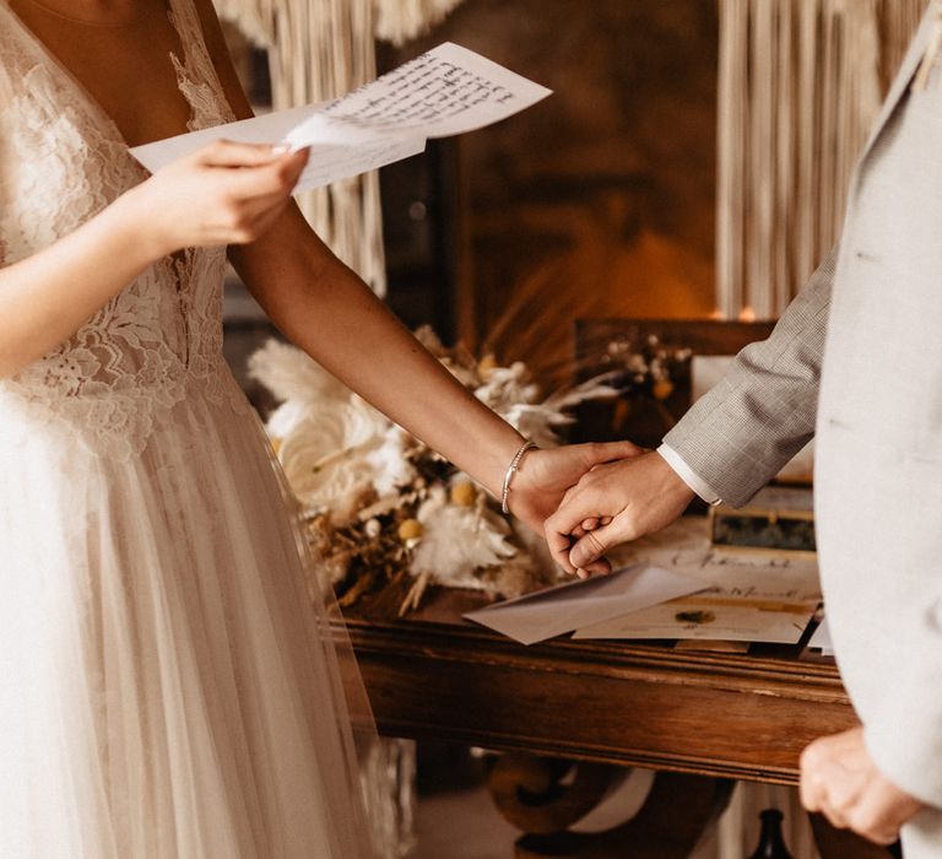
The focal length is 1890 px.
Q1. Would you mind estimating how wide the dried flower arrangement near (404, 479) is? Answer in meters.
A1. It's about 0.319 m across.

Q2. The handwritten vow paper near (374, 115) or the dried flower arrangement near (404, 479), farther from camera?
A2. The dried flower arrangement is further away.

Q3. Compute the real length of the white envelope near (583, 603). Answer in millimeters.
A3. My estimate is 222 mm.

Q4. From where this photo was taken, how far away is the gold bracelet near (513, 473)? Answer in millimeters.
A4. Looks like 1710 mm.

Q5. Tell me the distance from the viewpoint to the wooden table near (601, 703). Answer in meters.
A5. Close to 1.699 m.

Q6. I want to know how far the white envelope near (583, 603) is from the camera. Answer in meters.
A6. About 1.799 m.

